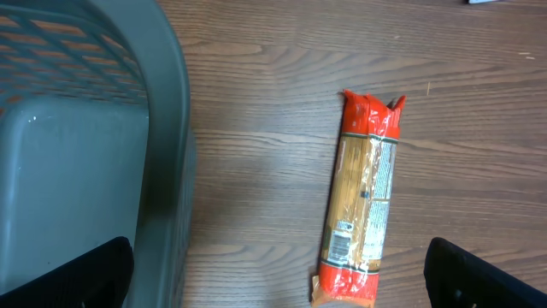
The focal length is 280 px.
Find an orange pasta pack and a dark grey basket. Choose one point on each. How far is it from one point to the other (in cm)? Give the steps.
Orange pasta pack: pixel (363, 205), depth ≈ 37.1 cm
Dark grey basket: pixel (94, 136), depth ≈ 35.9 cm
Difference in the image plane ≈ 36.6 cm
Depth difference = 37.1 − 35.9 = 1.2 cm
Straight-line distance = √(difference in the image plane² + depth difference²) = √(36.6² + 1.2²) = 36.6 cm
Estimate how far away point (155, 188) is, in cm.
13.0
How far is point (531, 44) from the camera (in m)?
0.428
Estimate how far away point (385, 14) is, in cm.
40.7
